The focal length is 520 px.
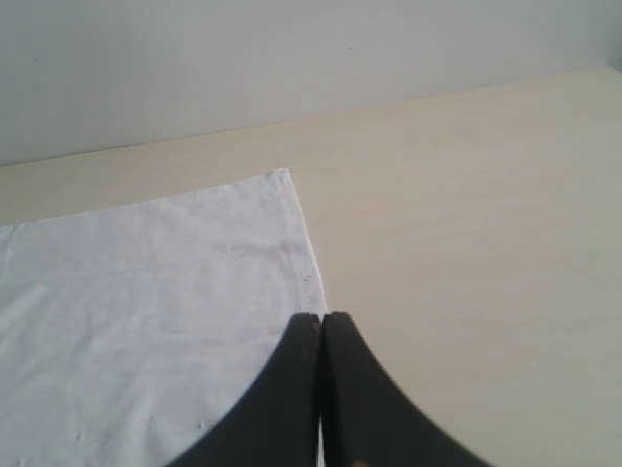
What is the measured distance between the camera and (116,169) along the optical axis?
63.0 cm

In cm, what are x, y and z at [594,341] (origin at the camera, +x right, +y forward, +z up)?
(17.6, 32.8, -6.7)

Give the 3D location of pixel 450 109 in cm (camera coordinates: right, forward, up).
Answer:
(17.1, 63.1, 15.2)

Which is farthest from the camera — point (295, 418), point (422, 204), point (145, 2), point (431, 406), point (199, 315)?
point (145, 2)

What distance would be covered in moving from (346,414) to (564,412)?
264mm

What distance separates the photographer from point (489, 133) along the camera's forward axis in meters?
0.565

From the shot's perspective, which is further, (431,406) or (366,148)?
(366,148)

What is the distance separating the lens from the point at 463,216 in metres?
0.452

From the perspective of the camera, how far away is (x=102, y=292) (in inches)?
16.99

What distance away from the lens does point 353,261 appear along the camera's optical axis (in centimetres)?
42.2

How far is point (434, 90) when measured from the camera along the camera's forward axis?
0.664m

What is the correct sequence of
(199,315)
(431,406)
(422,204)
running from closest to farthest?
(431,406), (199,315), (422,204)

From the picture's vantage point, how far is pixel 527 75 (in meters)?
0.662

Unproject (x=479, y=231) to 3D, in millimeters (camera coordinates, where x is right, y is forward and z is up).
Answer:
(140, 431, 1)

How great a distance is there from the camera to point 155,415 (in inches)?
12.88

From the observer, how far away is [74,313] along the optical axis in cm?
41.5

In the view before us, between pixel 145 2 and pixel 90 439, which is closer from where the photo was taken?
pixel 90 439

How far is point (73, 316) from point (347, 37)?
16.62 inches

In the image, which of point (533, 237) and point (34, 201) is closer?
point (533, 237)

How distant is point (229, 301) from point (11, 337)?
16.5 cm

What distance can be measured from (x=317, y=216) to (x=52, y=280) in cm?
23.7

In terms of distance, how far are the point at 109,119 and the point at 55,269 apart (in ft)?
0.863

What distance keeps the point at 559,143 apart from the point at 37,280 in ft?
1.679
